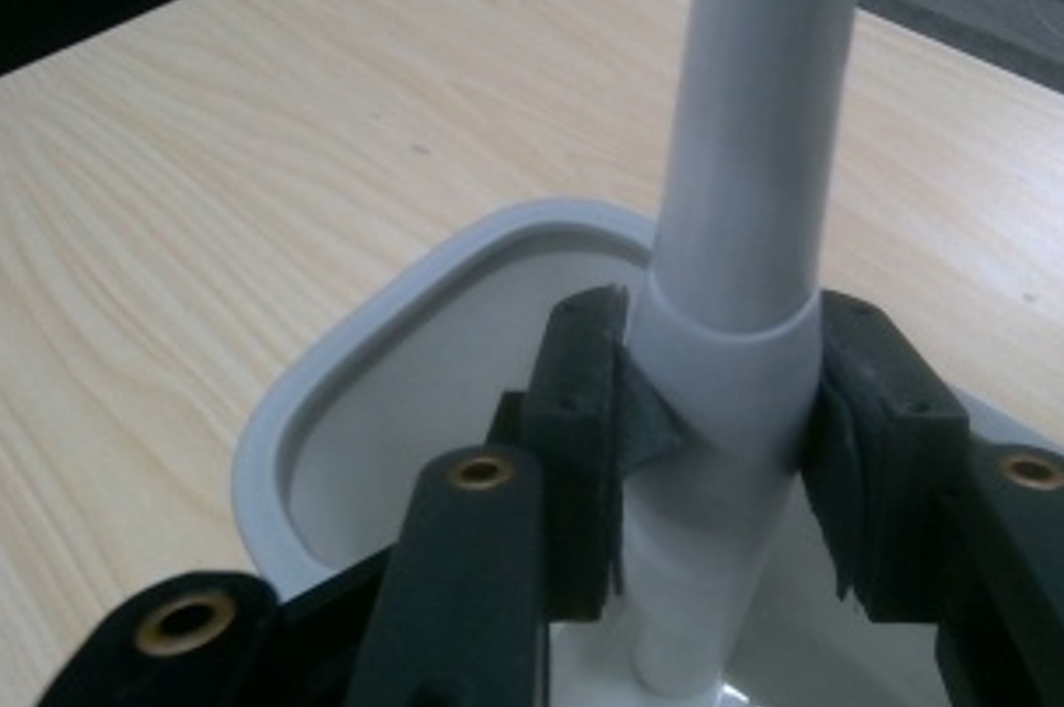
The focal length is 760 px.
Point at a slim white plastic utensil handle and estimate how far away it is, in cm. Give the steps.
Location: (726, 323)
Edges: (653, 272), (813, 291)
Size in pixels = sqrt((813 - 653)^2 + (291 - 272)^2) = 161 px
Real size: about 1.8 cm
Depth = focal length * real size / size in pixels = 760 * 1.8 / 161 = 8.5 cm
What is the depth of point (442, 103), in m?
0.325
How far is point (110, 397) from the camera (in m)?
0.239
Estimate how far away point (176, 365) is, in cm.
24.5
